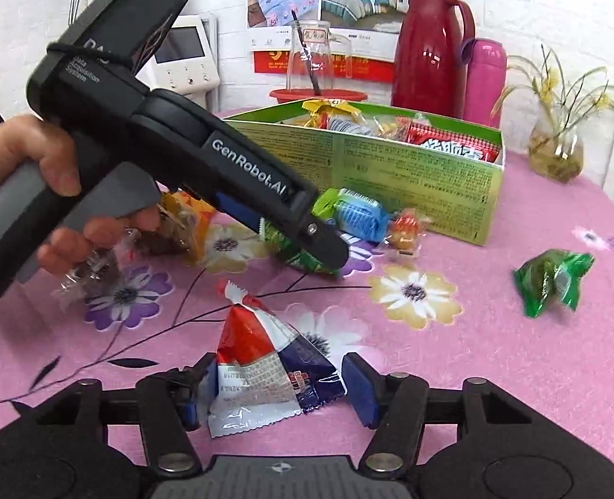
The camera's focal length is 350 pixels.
**How far away does point <78, 96> sit from the point where this was shot (inches)? Don't use digits.**
four inches

**Please report the distance between the lens and the red thermos at <428, 50>. (in inches) Don't use digits.**
twenty inches

**What depth does the camera see point <490, 53> at (inches)? Don't use digits.**
sixteen inches

**Estimate how far from the lens point <507, 48> is. (in inches) Don't use digits.**
twenty inches

**Relative to the camera, is point <136, 300> nearer than point <154, 150>?**
no

**What's the camera's distance to point <360, 311> (inches)? Don't use digits.**
eight inches

**How far from the camera would you say point <395, 105> is (inches)? Don't use digits.**
twenty-three inches

**How much is the distance from the red thermos at <428, 50> to point <78, 96> (inches)? Don't use digits.**
twenty-two inches

